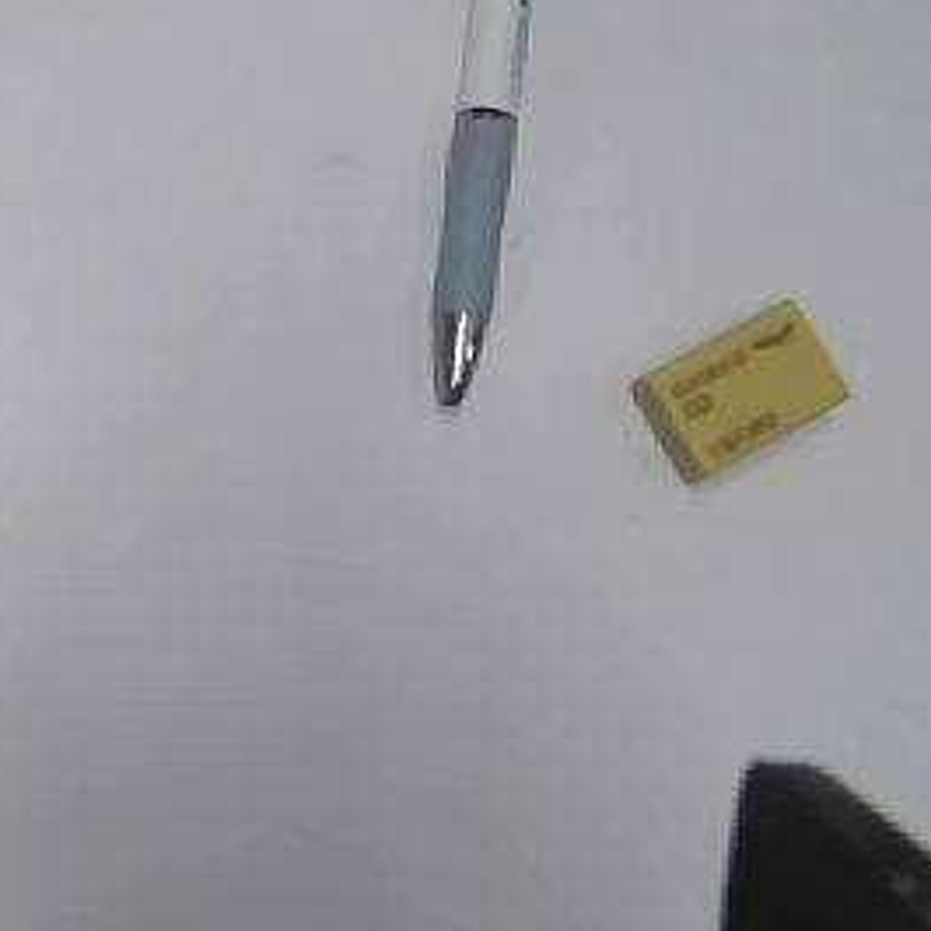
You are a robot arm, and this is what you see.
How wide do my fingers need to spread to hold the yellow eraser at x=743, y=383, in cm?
About 2.1 cm
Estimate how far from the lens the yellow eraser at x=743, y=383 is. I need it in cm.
About 30.3 cm
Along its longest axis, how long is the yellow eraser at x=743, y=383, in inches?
About 1.4 in
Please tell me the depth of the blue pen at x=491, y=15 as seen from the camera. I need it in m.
About 0.316 m
